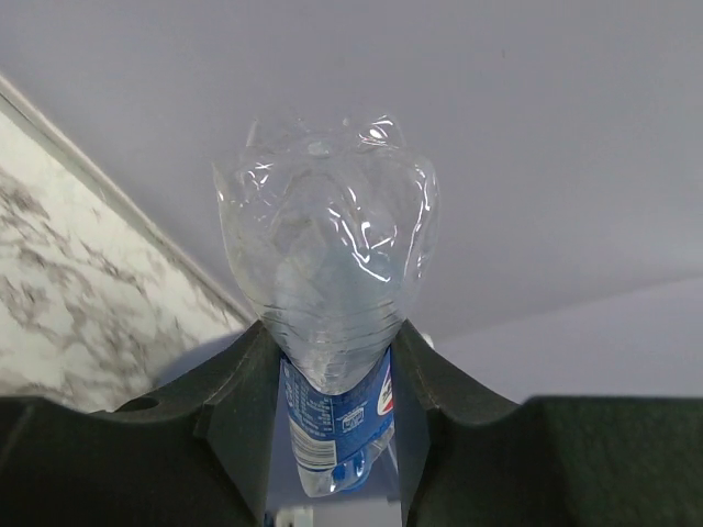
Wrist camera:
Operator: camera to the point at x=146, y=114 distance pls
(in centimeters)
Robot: 48.4 centimeters.
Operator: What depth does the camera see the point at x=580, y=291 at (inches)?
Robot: 35.2 inches.
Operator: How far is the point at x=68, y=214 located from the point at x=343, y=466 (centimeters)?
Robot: 44.2 centimeters.
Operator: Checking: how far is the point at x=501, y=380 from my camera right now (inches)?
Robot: 35.3 inches.
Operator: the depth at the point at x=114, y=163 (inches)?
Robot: 20.8 inches.
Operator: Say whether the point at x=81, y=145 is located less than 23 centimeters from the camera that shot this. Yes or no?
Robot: No.
